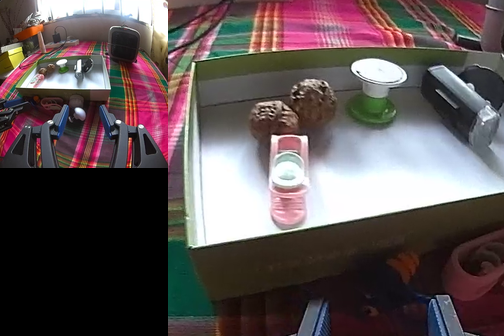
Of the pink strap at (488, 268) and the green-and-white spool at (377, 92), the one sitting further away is the green-and-white spool.
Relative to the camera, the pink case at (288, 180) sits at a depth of 15.4cm.
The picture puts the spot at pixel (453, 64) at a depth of 26.7cm.
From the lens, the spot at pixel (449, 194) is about 19.0cm away.
